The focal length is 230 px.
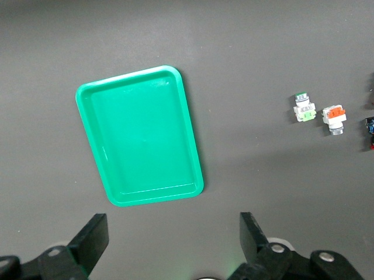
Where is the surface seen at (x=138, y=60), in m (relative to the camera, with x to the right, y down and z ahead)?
(-0.118, -0.194, 0.533)

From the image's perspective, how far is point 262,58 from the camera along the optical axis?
0.508 metres

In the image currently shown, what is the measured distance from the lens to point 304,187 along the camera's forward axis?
579 millimetres

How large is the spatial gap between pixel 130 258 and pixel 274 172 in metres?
0.501

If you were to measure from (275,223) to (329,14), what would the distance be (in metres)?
0.515

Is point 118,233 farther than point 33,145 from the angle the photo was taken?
Yes

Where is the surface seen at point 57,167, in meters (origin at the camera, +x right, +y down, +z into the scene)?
(-0.367, 0.071, 0.630)

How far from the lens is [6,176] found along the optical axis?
654 millimetres

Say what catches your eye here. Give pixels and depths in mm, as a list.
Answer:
- white orange-faced block [334, 118]: 497 mm
- green tray [154, 198]: 596 mm
- green-faced block [304, 110]: 501 mm

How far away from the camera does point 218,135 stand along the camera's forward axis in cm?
56.4

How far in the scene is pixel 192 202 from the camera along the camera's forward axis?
0.619 metres

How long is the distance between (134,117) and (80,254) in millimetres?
478

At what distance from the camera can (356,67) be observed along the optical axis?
0.494 m

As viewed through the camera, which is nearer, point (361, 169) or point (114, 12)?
point (114, 12)

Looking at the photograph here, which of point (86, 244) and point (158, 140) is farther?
point (158, 140)

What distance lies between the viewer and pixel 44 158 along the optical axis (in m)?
0.625

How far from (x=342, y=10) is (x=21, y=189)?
3.065 feet

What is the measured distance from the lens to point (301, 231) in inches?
24.13
